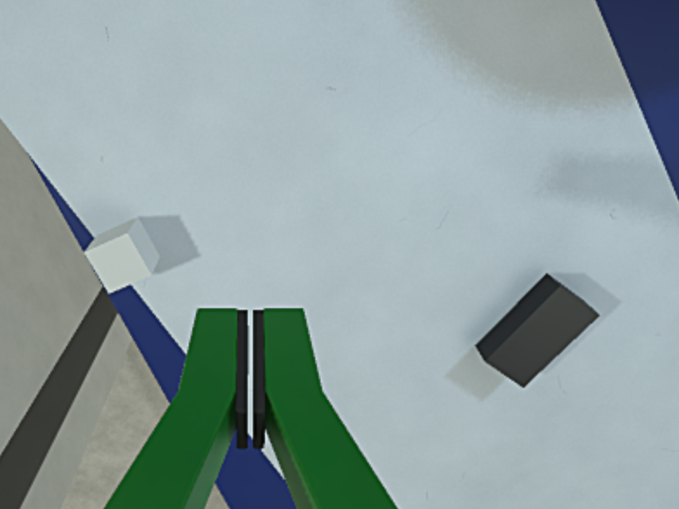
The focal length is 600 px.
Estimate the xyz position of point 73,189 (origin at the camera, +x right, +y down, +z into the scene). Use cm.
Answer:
(-10.8, -2.6, 22.8)

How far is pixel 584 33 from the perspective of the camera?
0.754 ft

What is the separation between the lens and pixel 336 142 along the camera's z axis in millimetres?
234

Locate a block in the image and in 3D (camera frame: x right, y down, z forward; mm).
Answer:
(536,331), at (77, 31, 261)

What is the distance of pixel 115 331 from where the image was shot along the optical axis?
101.8 centimetres

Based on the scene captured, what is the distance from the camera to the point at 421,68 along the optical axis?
0.23 meters

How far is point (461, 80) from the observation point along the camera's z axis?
0.23m

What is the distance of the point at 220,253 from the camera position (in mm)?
246

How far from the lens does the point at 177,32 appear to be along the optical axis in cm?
21.1

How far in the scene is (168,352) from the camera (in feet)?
0.86
